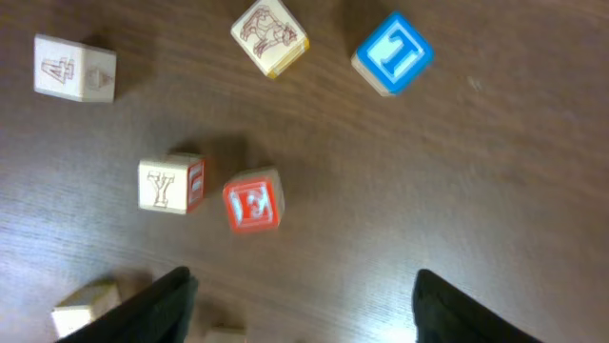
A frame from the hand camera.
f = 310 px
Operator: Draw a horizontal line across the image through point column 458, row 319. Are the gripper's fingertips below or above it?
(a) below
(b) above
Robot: b
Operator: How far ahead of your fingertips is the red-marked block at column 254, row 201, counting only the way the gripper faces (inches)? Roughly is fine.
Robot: 3 inches
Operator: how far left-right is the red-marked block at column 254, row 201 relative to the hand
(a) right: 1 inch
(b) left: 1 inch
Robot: b
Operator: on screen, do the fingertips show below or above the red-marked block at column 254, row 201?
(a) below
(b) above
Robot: a
